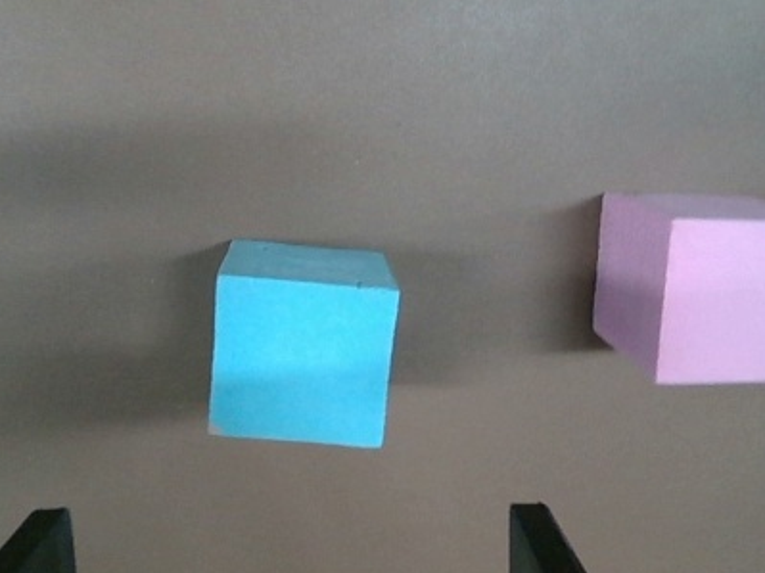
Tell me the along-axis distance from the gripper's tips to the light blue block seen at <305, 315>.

~88 mm

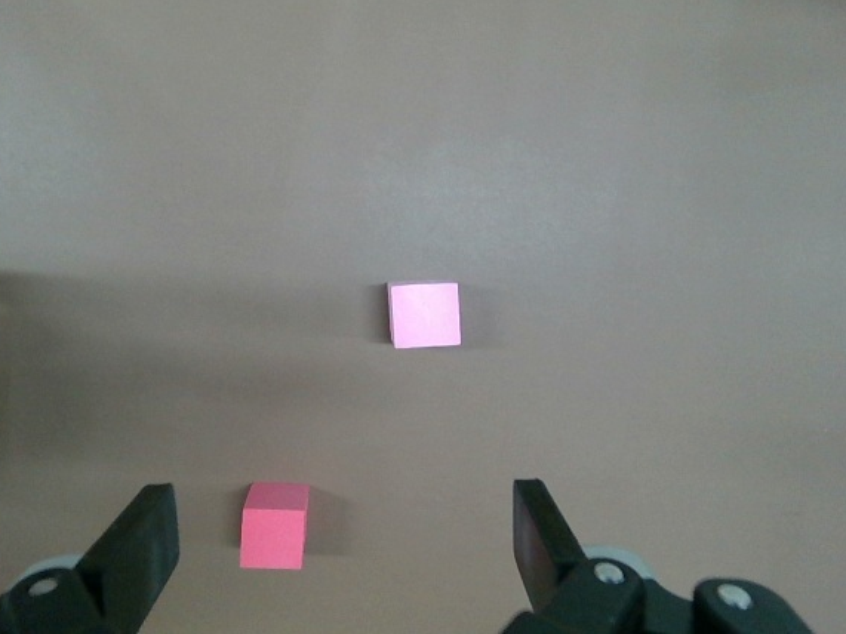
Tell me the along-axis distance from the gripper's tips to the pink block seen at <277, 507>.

~366 mm

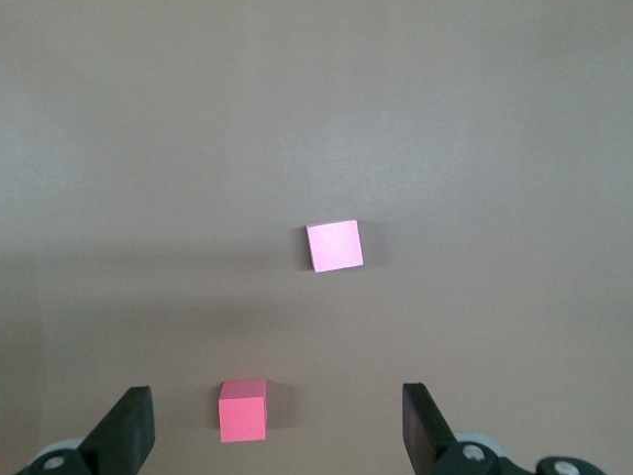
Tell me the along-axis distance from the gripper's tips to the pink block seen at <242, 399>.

~373 mm

